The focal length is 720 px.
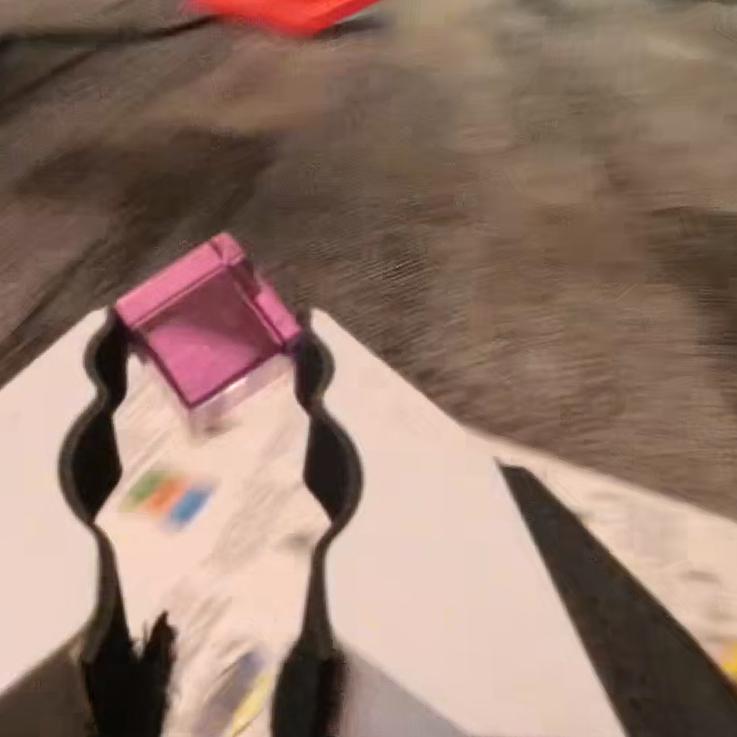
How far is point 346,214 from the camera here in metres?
0.728

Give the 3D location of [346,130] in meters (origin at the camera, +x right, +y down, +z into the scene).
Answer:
(-0.043, -0.299, 0.943)

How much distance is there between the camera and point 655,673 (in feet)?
0.247

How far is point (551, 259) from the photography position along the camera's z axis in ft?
2.366

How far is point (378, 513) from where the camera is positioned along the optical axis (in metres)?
0.089

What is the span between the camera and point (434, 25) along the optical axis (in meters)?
1.628

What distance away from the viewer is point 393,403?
11.0 centimetres

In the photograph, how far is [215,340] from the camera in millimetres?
126

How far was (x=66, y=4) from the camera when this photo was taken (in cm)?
132.1

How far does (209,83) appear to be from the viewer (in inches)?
40.09
